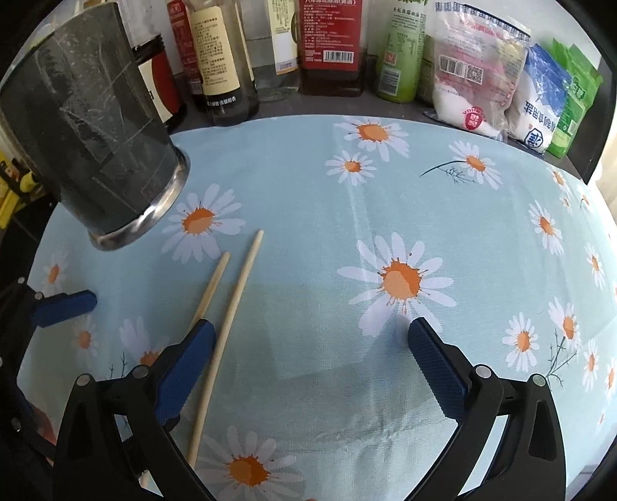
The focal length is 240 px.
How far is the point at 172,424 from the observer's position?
0.084 metres

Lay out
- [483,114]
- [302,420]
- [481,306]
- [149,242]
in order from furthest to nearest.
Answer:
1. [483,114]
2. [149,242]
3. [481,306]
4. [302,420]

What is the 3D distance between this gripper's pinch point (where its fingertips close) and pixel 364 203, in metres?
0.081

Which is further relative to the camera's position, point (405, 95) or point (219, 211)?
point (405, 95)

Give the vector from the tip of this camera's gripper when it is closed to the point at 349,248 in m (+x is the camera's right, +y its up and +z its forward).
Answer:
(0.022, 0.041, 0.004)

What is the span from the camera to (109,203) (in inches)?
4.47

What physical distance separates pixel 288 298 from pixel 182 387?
0.069m

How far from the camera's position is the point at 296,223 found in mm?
142

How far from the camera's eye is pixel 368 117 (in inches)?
7.65

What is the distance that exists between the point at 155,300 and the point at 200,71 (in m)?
0.190

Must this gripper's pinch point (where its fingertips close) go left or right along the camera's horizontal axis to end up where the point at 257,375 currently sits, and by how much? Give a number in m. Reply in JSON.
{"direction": "left", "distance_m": 0.026}

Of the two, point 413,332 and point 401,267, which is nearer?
point 413,332

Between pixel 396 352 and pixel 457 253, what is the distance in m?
0.076

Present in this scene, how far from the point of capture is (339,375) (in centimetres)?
10.3

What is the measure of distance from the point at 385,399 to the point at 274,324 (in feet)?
0.222

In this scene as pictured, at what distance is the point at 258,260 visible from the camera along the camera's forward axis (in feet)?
0.432

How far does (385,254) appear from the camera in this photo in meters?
0.131

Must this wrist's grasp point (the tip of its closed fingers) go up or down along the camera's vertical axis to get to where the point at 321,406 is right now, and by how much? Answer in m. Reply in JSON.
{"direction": "down", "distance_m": 0.034}

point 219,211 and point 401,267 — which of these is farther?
point 219,211

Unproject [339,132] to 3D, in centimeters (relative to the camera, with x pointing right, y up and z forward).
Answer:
(2.8, 10.7, 18.4)

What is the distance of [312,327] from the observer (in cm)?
11.4

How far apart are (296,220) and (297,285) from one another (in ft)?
0.135

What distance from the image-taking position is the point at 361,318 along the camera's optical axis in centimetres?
11.5

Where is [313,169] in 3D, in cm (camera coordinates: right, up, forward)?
(0.4, 6.2, 16.3)

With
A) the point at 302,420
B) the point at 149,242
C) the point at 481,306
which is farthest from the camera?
the point at 149,242

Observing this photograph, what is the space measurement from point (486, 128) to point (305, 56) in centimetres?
21.3

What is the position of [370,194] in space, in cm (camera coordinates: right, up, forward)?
(4.2, 4.1, 15.2)
